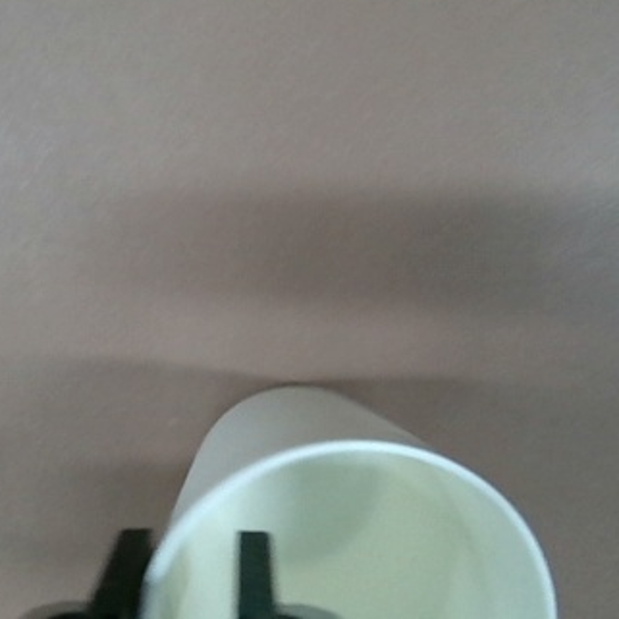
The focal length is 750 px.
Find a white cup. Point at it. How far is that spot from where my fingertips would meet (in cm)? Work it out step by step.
Where the fingertips would meet: at (192, 601), depth ≈ 16.4 cm
White cup: at (394, 540), depth ≈ 19.2 cm
Ahead = object depth - fingertip depth = 19.2 - 16.4 = 2.8 cm
Right of the fingertips ≈ 5.0 cm
Down from the fingertips ≈ -0.5 cm
Total distance = √(ahead² + right² + down²) = √(2.8² + 5.0² + (-0.5)²) = 5.8 cm
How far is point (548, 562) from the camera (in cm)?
22.1
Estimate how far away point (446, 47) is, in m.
0.196
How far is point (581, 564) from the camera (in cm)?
22.2
